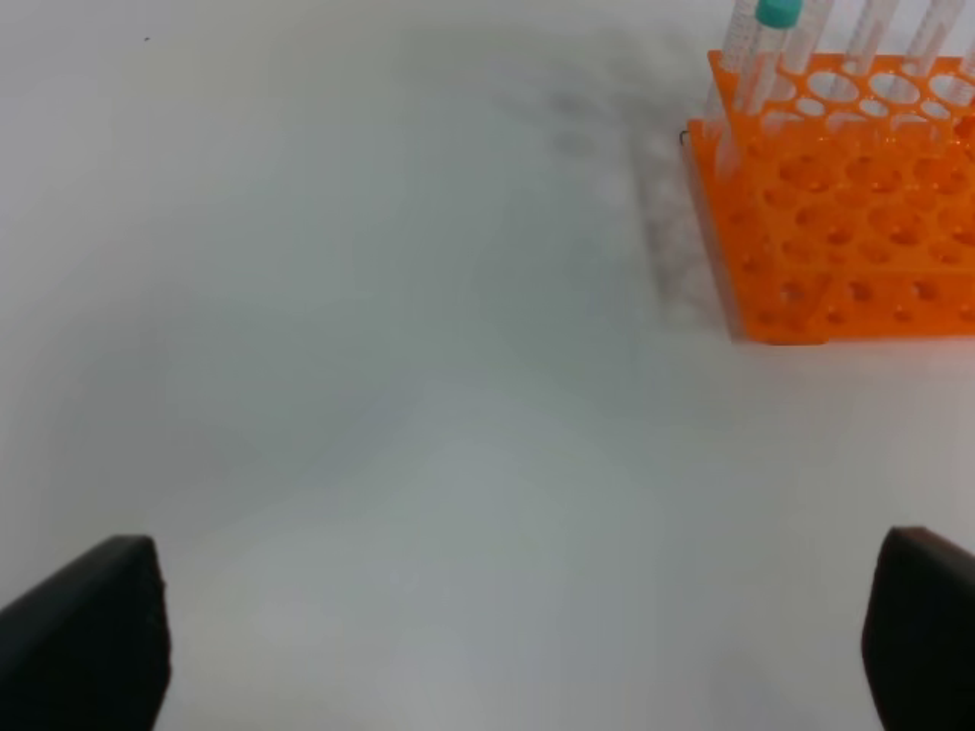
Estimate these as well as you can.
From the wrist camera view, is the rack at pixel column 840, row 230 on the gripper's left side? no
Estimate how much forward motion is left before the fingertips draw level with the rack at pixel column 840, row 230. ~322 millimetres
